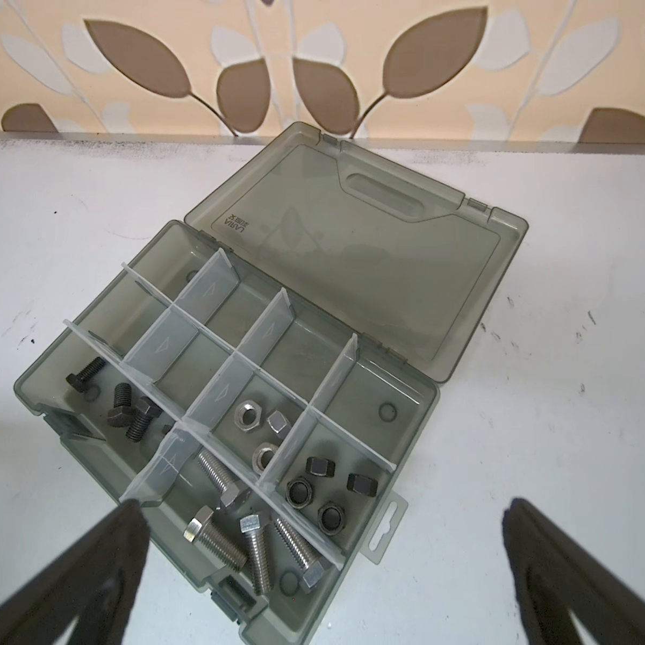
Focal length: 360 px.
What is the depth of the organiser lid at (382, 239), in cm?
39.5
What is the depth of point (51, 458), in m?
0.324
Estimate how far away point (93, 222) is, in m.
0.438
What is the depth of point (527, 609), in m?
0.083
